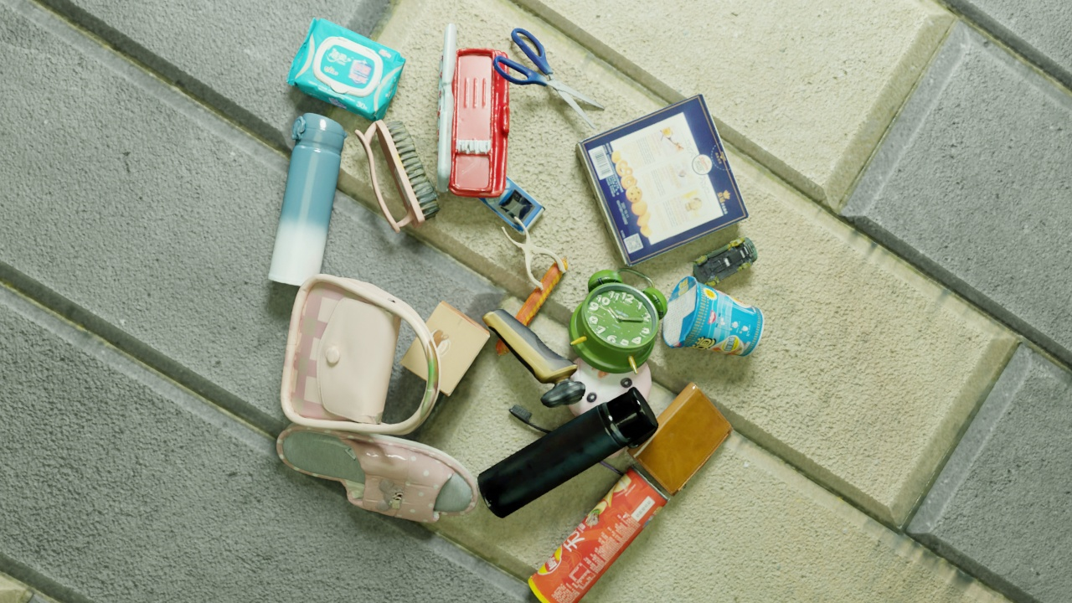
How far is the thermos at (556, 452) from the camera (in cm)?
100.9
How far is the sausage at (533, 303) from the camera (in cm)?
104.4
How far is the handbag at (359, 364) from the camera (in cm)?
93.8
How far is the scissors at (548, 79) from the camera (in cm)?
101.7
